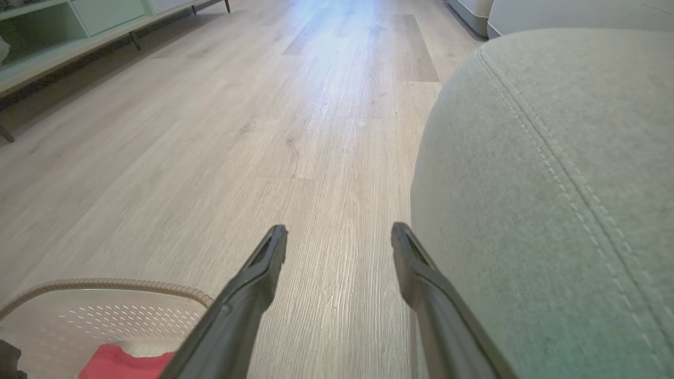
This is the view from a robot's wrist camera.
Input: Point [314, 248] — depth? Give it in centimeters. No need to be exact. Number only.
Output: 51
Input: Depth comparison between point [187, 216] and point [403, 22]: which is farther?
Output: point [403, 22]
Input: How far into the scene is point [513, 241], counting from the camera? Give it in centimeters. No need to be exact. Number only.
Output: 14
